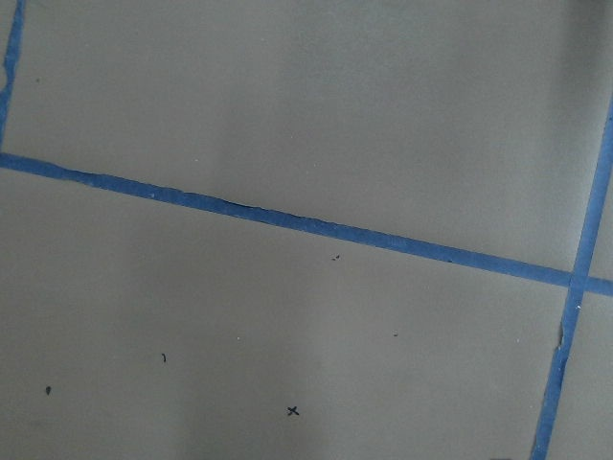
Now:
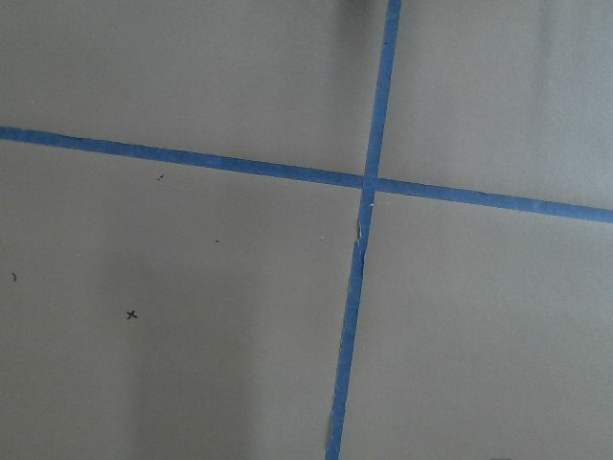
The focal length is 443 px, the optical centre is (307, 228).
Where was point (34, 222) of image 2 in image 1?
[190, 298]
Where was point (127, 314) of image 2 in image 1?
[288, 410]
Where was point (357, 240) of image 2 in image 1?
[559, 346]
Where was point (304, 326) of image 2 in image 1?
[488, 440]
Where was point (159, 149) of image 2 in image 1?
[337, 226]
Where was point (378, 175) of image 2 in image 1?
[590, 274]
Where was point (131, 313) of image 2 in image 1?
[293, 409]
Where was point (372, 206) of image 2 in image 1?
[578, 308]
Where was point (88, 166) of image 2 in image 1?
[255, 239]
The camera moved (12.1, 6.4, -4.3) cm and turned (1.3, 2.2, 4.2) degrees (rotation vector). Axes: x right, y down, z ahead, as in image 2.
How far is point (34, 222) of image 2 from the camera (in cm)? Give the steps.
Same point in image 1: (190, 298)
Lens distortion: small
Without the rotation = (190, 298) rotated by (-1.3, -2.2, -4.2) degrees = (177, 318)
Parallax in x = 177 - 34 = 143 px
Pixels from centre = 177 - 307 = -130 px
Depth = (focal length * move right - pixels from centre * move ahead) / parallax = (443 * 12.1 - (-130) * (-4.3)) / 143 = (5360.3 - 559) / 143 = 4801.3 / 143 = 33.6 cm
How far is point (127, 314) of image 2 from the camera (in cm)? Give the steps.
Same point in image 1: (288, 410)
Lens distortion: small
Without the rotation = (288, 410) rotated by (-1.3, -2.2, -4.2) degrees = (285, 424)
Parallax in x = 285 - 127 = 158 px
Pixels from centre = 285 - 307 = -22 px
Depth = (focal length * move right - pixels from centre * move ahead) / parallax = (443 * 12.1 - (-22) * (-4.3)) / 158 = (5360.3 - 94.6) / 158 = 5265.7 / 158 = 33.3 cm
